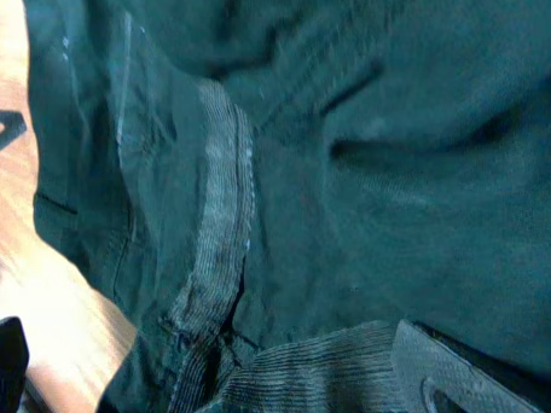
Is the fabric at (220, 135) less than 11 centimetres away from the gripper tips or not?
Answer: yes
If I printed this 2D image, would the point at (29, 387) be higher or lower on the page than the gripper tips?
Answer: lower
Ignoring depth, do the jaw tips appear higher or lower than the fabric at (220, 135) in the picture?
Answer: lower
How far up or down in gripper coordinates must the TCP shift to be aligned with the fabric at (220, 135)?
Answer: 2.8 centimetres up
